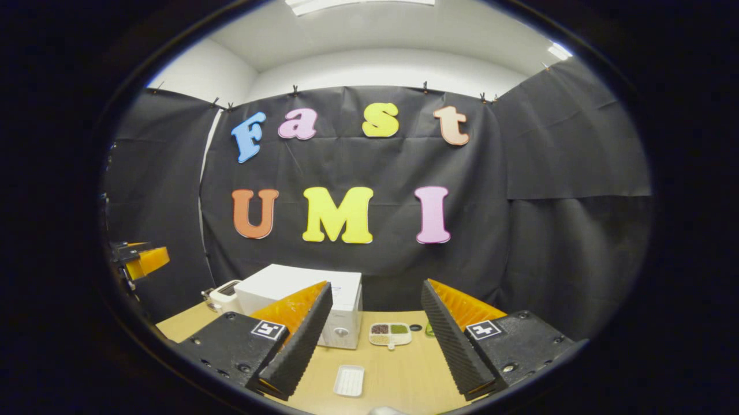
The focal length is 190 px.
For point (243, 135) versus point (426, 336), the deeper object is point (243, 135).
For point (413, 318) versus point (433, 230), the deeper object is point (433, 230).
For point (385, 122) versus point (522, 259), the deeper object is point (385, 122).
